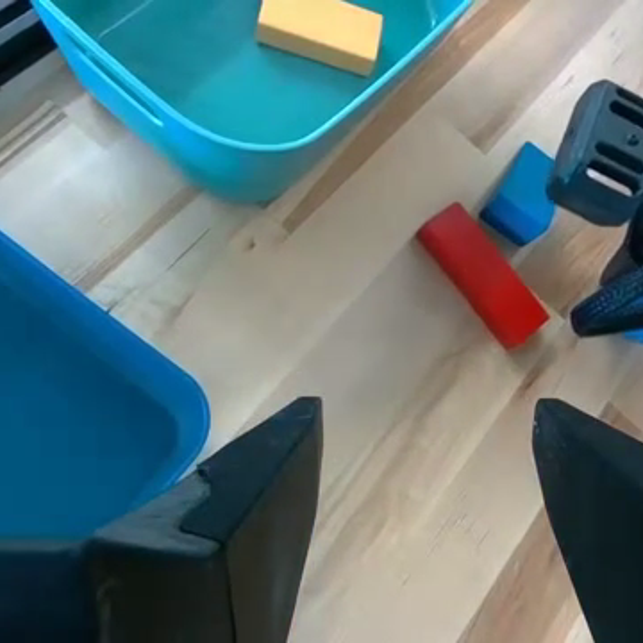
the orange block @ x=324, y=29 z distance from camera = 28.8 cm
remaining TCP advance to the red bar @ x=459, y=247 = 18.4 cm
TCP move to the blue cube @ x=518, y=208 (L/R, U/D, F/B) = right: 5.5 cm / up: 1.3 cm / forward: 19.5 cm
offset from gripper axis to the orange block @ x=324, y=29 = left: 4.2 cm / up: 9.7 cm
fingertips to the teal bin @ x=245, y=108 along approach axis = 20.8 cm
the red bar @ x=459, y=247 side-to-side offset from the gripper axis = right: 2.5 cm
